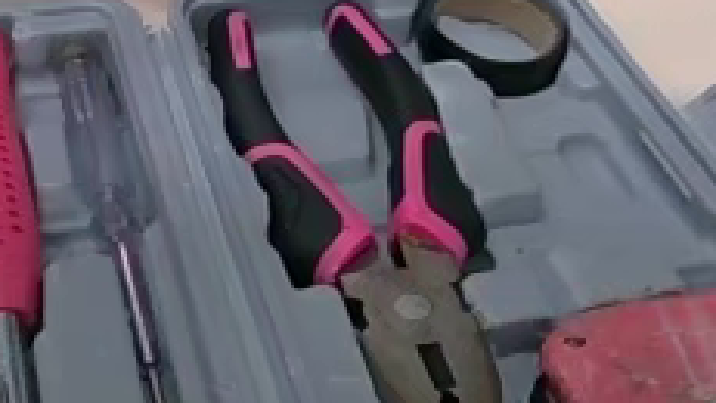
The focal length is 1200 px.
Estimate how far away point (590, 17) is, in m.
0.348
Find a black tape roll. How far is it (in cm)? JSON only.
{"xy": [503, 4], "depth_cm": 35.6}
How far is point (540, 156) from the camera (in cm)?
31.0
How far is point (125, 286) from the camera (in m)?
0.267
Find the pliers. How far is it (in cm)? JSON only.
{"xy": [429, 358], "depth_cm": 25.0}
